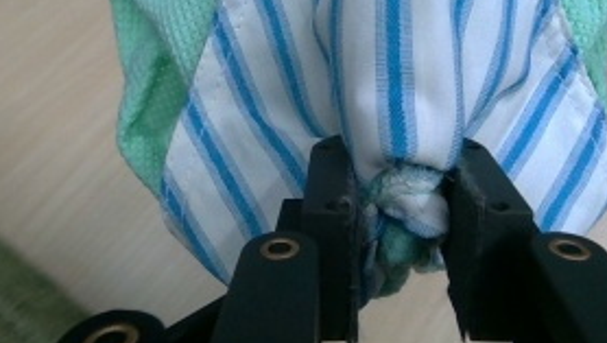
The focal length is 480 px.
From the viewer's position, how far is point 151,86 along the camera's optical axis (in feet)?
0.416

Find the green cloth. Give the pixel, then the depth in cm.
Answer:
(149, 3), 11.6 cm

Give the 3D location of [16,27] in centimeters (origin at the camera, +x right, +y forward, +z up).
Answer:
(-19.3, 33.7, 9.8)

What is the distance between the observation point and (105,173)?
0.295 metres

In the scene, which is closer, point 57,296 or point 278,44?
point 278,44

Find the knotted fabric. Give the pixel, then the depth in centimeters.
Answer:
(405, 204), 8.7 centimeters

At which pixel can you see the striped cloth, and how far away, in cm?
(394, 22), 8.3 cm

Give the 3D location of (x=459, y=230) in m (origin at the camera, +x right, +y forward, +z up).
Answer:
(0.028, 0.082, -0.010)

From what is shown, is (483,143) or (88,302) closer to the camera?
(483,143)

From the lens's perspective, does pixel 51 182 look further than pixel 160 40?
Yes

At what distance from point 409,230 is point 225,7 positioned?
0.063 metres

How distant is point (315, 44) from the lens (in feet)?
0.344

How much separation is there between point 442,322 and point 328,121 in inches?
7.50

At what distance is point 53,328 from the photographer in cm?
20.9

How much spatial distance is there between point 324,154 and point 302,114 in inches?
0.69

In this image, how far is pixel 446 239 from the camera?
0.292 feet

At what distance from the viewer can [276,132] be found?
111 mm

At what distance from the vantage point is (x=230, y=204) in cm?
11.1

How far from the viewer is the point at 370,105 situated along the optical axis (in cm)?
8.4
